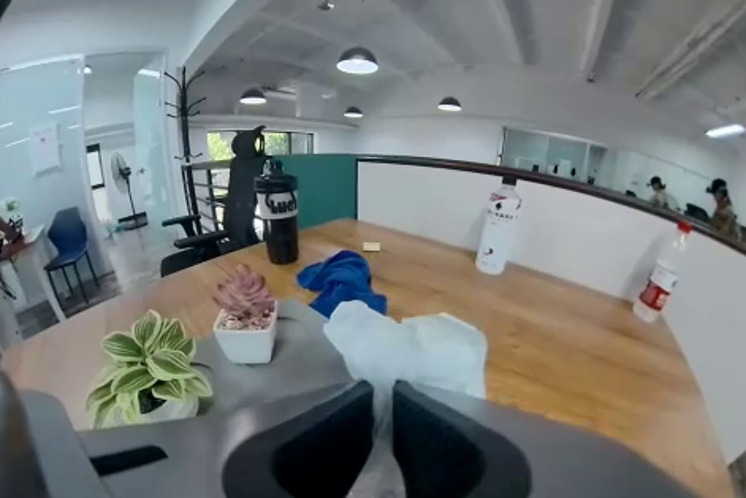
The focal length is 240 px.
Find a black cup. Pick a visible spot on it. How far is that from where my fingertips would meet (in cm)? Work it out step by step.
Where the fingertips would meet: pixel (367, 381), depth ≈ 10.7 cm
Black cup: pixel (279, 208), depth ≈ 43.8 cm
Ahead = object depth − fingertip depth = 43.8 − 10.7 = 33.1 cm
Right of the fingertips ≈ -19.2 cm
Down from the fingertips ≈ -17.0 cm
Total distance = √(ahead² + right² + down²) = √(33.1² + (-19.2)² + (-17.0)²) = 41.9 cm
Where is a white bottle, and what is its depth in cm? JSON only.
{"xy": [502, 229], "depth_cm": 46.4}
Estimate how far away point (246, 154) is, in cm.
115.3
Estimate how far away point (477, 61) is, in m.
4.019
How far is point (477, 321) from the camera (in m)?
0.367
